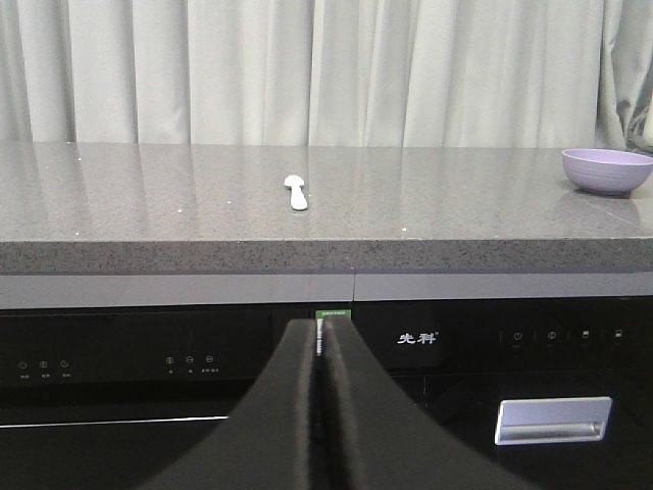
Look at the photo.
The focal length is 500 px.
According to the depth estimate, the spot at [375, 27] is 1.106 m from the camera.
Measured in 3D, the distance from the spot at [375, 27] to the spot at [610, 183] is 0.587 m.
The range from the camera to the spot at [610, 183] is 0.772 m.
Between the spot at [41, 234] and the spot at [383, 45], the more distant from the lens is the spot at [383, 45].
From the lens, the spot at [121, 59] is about 1.101 m away.
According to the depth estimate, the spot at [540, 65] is 1.183 m from the camera.
